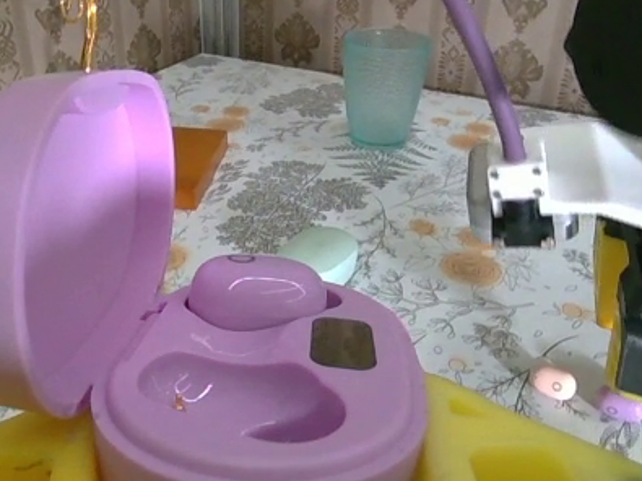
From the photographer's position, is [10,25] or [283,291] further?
[10,25]

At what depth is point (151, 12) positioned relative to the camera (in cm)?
75.8

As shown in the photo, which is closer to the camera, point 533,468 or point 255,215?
point 533,468

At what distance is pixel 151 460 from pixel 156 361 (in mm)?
17

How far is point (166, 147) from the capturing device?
0.341 feet

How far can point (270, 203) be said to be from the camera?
1.622 ft

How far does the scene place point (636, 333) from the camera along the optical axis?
0.836 feet

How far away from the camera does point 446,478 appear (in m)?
0.067

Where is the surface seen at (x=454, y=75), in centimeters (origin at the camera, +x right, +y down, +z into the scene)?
(16.3, -20.4, 78.5)

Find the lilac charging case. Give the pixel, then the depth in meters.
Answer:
(264, 447), 0.063 meters

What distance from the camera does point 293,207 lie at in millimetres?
494

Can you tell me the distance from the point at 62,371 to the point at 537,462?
0.055 meters

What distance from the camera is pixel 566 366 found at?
35.9 centimetres

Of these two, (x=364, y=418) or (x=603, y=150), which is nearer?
(x=364, y=418)

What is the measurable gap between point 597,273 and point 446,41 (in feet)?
1.694

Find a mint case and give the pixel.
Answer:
(321, 255)

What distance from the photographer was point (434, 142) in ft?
2.020

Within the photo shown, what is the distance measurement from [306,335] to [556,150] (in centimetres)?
19.6

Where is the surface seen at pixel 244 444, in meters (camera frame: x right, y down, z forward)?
(-0.008, 0.020, 0.063)
